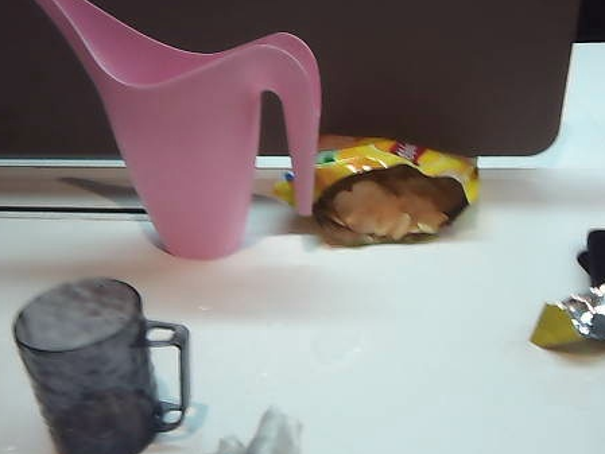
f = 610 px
How far into the scene is the surface at (99, 390), counting from the camera? Roughly is fine. Don't use digits. -> fourteen inches
Quick sanity check: the foil wrapper located at (590, 315) more than 10 inches out from the camera? -> yes
distance camera the surface at (419, 65)
Roughly is fine. Don't use digits. -> twenty-eight inches
Find a crisp bag and give the pixel. -> (390, 194)
